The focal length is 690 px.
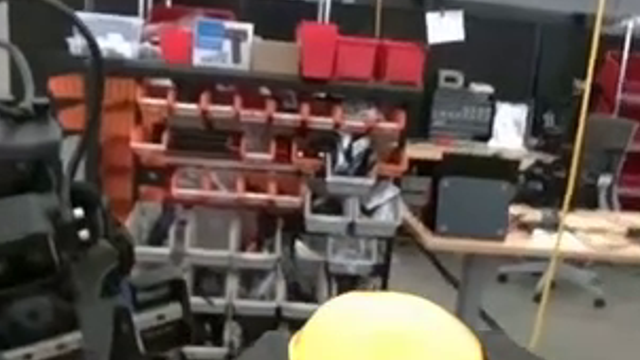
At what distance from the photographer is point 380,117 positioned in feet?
7.268

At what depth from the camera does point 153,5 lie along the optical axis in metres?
4.300

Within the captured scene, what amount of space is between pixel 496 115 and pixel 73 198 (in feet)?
15.261

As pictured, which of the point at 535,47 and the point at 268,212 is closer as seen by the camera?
the point at 268,212

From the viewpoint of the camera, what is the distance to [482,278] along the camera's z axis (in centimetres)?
257.3

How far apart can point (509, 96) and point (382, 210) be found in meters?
3.196

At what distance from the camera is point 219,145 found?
7.485 ft

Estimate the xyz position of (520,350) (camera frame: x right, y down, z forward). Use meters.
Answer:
(0.028, 0.024, 0.094)

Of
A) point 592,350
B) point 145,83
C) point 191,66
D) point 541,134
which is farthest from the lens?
point 541,134

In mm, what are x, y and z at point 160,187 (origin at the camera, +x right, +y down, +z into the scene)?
(-542, 28, 2302)

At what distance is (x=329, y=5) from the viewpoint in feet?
15.278

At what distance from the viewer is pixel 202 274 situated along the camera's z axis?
2264 millimetres

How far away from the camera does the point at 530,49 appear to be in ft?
16.655

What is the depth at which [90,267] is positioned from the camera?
1.343 ft

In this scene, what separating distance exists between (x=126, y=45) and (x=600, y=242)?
6.243 ft

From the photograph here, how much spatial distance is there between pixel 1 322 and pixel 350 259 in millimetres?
1924

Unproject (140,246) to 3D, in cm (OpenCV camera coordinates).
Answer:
(-59.5, 22.3, 224.2)

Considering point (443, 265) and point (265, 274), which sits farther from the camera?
point (443, 265)

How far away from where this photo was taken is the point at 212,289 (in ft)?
7.440

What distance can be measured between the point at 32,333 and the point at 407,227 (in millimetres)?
1979

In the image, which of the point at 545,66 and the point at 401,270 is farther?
the point at 545,66

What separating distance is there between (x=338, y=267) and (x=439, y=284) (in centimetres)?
195.2

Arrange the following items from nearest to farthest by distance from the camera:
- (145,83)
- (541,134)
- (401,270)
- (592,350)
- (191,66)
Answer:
1. (191,66)
2. (145,83)
3. (592,350)
4. (401,270)
5. (541,134)
